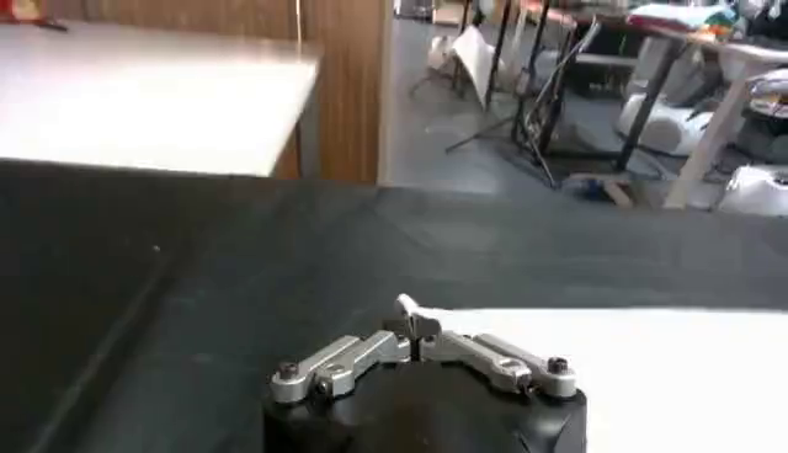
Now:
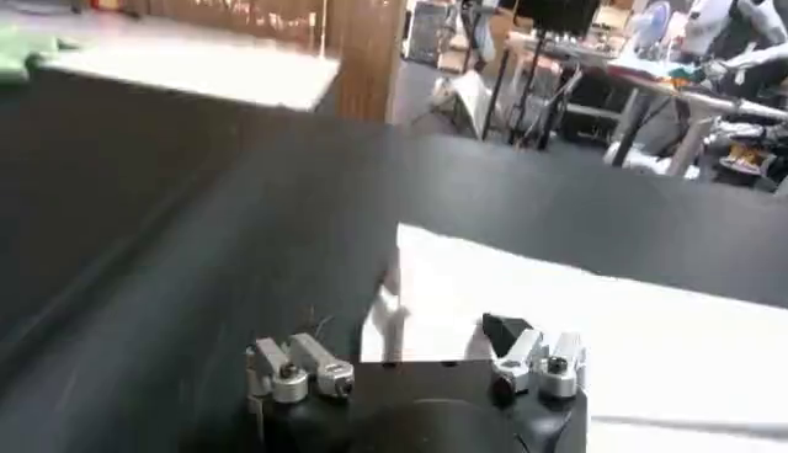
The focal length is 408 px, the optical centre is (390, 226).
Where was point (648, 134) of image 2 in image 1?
[670, 85]
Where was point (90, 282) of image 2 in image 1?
out of view
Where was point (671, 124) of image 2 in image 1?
[695, 71]
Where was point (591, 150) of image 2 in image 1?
[606, 105]
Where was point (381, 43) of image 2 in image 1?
[369, 36]
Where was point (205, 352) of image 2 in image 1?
out of view
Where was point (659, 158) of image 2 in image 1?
[683, 110]
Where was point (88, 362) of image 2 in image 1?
out of view
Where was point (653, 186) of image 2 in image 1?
[774, 254]
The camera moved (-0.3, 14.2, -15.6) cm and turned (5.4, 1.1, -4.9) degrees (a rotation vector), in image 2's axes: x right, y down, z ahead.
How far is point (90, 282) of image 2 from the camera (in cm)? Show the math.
In image 1: out of view, so can't triangulate
Depth by eye ≈ 23.5 cm
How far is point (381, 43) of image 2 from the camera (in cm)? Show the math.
In image 1: (369, 36)
Lens distortion: small
Without the rotation = (369, 36) rotated by (-5.4, -1.1, 4.9) degrees = (376, 79)
Shift in y = 79 − 43 = 36 px
Pixels from centre = 79 − 226 = -147 px
Depth = (focal length × move down − pixels from centre × move ahead) ÷ shift = (408 × 14.2 − (-147) × (-15.6)) ÷ 36 = (5793.6 − 2293.2) ÷ 36 = 3500.4 ÷ 36 = 97.2 cm
